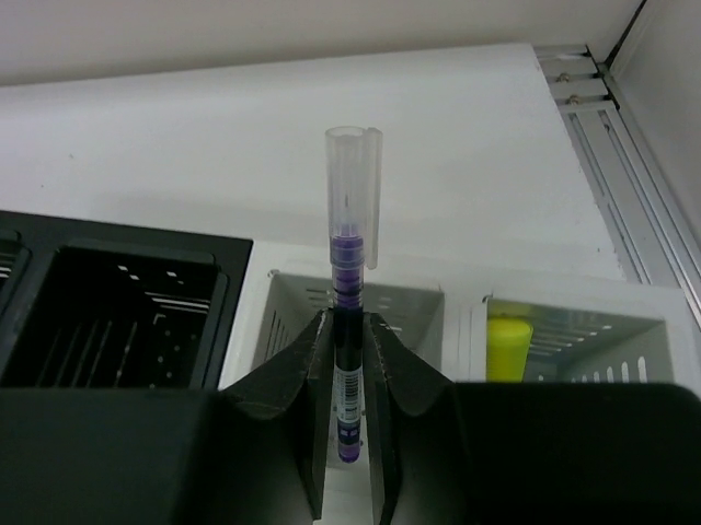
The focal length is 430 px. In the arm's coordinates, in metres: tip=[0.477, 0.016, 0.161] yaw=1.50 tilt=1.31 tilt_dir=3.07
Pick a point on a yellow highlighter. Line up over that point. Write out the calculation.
Yellow highlighter: at (509, 336)
Going straight down, the gripper lands at: (346, 320)
Error right in the picture ≈ 0.071 m
Error up in the picture ≈ 0.006 m, after correcting for the viewing angle (in raw pixels, the point is below the landing spot)
Picture right, in the arm's axes = (cos(yaw), sin(yaw)) = (cos(1.50), sin(1.50)) = (0.071, 0.997)
Picture up, in the arm's axes = (-sin(yaw), cos(yaw)) = (-0.997, 0.071)
Move = error right × picture right + error up × picture up = 0.071 × (0.071, 0.997) + 0.006 × (-0.997, 0.071) = (-0.001, 0.071) m
New position = tip + move = (0.477, 0.016) + (-0.001, 0.071) = (0.476, 0.087) m
Length of the move = √((-0.001)² + 0.071²) = 0.071 m
Lined up already (within 0.02 m)? 0.071 ≥ 0.02, so no
